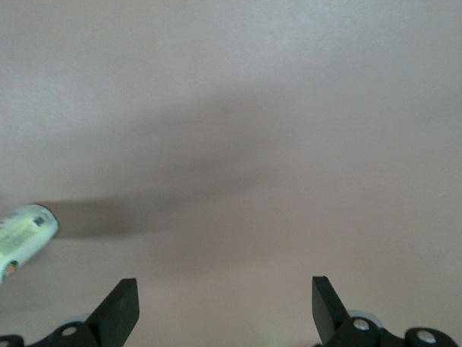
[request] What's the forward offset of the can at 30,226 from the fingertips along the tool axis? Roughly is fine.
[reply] Looks like 29 cm.
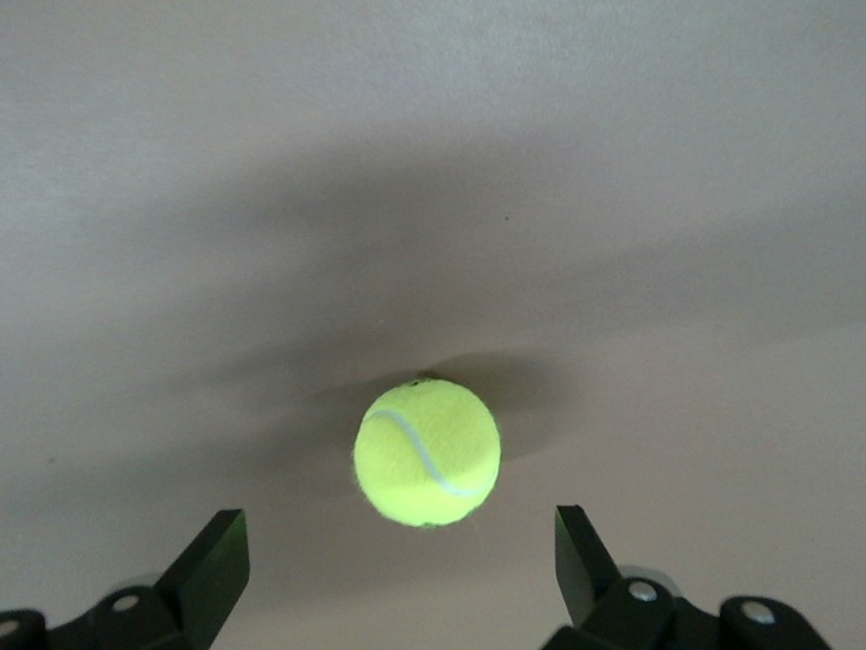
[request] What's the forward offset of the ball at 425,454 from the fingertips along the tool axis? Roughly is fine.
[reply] Looks like 6 cm.
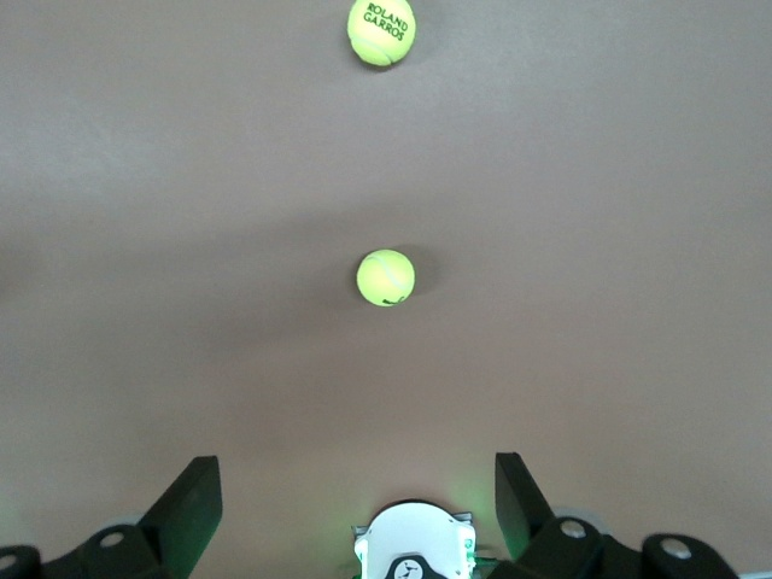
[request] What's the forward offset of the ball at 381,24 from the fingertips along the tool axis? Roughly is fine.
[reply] Looks like 32 cm.
